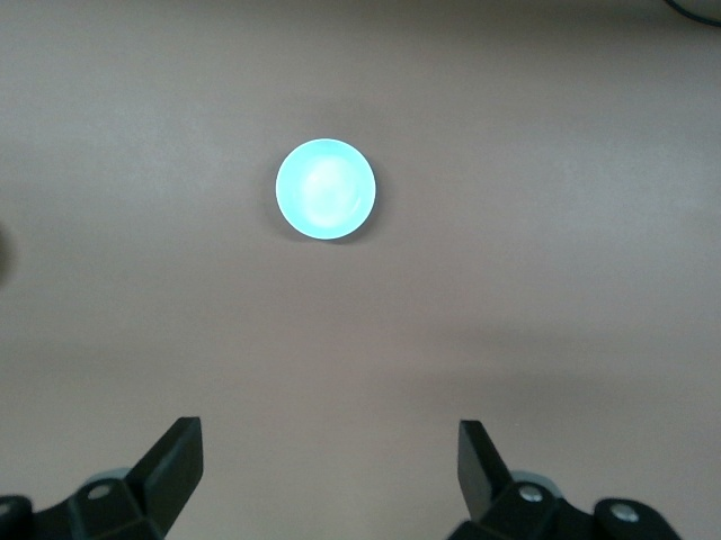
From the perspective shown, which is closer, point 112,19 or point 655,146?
point 112,19

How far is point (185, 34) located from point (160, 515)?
0.587m

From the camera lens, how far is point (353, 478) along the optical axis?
61.8 cm

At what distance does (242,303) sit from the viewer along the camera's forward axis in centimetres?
58.5

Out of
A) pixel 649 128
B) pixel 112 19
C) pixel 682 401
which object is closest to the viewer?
pixel 112 19

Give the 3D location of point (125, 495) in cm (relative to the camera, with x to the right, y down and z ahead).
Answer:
(-5.9, 5.6, 10.7)

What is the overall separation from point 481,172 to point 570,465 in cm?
43.9

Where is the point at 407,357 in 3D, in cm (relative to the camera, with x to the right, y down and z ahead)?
(6.0, 11.8, 60.1)

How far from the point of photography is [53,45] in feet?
1.774

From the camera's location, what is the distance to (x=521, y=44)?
1.836ft

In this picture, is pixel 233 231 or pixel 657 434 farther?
pixel 657 434

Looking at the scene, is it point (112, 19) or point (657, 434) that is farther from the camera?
point (657, 434)

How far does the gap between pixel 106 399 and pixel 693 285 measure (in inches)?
32.61

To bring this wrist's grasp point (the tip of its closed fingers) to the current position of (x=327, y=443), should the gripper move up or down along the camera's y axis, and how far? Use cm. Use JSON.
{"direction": "down", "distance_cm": 18.2}

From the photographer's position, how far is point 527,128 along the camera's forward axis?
0.572 meters

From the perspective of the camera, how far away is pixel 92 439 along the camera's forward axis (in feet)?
1.964

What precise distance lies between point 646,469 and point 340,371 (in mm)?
470

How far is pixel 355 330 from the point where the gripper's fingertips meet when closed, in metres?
0.431

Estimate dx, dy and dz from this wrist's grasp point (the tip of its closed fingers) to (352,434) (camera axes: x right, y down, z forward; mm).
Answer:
(-5, 169, 446)

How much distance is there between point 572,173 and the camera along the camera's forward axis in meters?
0.580

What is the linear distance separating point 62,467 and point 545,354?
27.24 inches

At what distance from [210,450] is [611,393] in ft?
1.878

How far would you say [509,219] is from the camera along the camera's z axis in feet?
1.917

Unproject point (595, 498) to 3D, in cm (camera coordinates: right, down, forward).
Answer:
(34.0, 33.4, 63.3)

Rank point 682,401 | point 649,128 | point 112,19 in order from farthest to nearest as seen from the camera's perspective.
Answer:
1. point 682,401
2. point 649,128
3. point 112,19

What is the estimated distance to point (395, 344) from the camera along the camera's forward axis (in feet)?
1.962

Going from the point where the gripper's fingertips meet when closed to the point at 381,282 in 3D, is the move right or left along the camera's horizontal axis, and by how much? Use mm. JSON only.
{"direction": "right", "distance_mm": 35}
